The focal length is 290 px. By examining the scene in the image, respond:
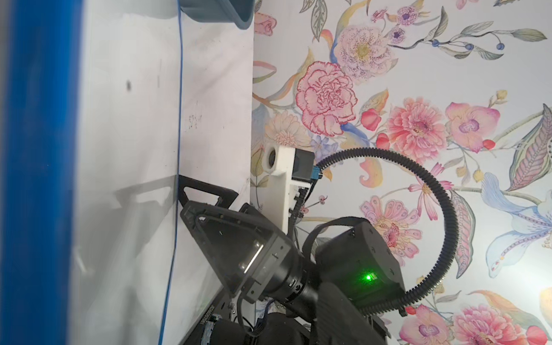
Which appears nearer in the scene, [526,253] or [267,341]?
[267,341]

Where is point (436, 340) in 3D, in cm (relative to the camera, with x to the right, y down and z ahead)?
(32.4, 32.3, 70.2)

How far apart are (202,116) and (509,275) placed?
0.661 metres

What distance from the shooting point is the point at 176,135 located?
308mm

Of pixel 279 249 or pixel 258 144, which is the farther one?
pixel 258 144

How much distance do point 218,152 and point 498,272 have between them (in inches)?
23.45

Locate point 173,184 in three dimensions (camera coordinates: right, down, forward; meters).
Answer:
(-0.117, 0.012, 0.311)

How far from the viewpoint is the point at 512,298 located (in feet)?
2.176

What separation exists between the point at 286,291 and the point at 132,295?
14.9cm

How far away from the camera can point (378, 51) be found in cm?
63.4

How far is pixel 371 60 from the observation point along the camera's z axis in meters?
0.639

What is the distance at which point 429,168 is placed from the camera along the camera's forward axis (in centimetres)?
65.2

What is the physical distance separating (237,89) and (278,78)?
0.637ft

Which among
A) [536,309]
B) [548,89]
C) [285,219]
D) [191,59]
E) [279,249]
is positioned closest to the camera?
[279,249]

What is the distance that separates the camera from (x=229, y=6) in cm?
25.7

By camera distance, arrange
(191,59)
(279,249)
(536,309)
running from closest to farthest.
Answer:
(279,249), (191,59), (536,309)

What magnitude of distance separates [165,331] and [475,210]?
2.014 ft

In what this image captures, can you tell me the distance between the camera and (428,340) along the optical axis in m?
0.704

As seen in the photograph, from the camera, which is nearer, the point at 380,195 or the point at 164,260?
the point at 164,260

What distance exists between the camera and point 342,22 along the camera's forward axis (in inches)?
25.05

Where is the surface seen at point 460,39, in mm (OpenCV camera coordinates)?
(356, -249, 607)

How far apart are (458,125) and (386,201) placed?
0.652ft

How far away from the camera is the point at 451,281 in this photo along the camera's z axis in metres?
0.679
